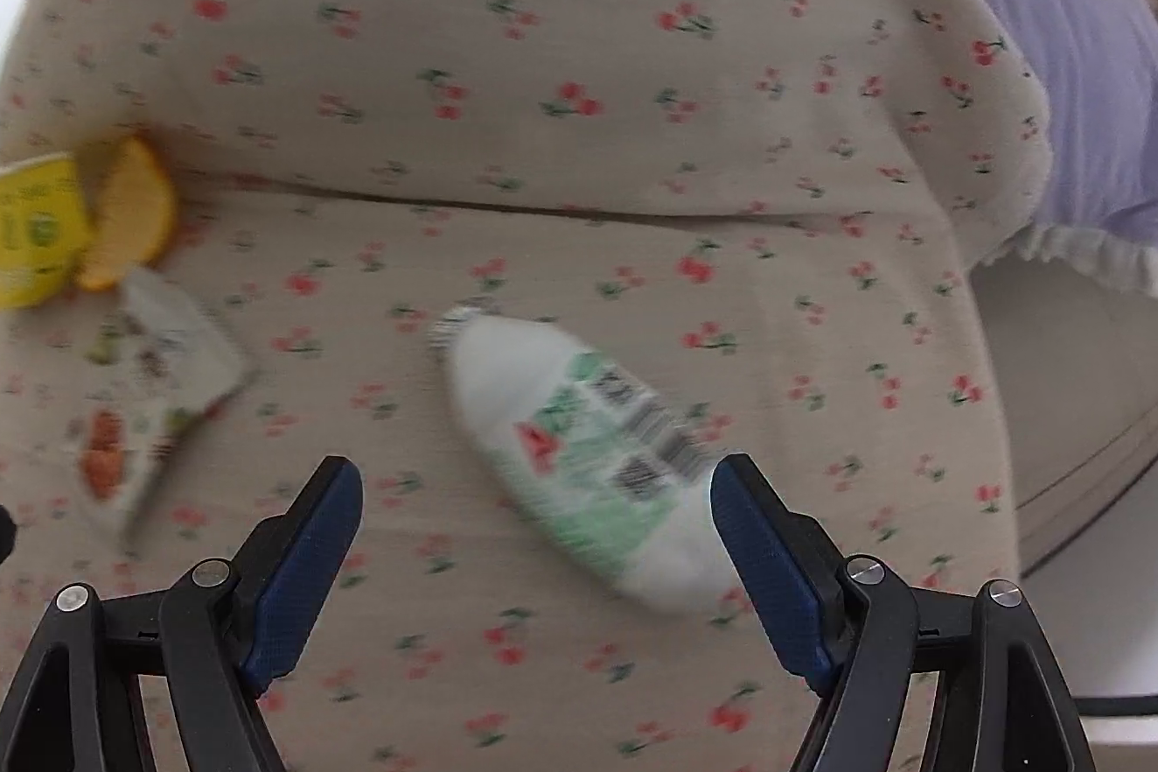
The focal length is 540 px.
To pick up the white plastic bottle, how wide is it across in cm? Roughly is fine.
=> 5 centimeters
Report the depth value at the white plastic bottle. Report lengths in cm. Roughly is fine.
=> 15 centimeters
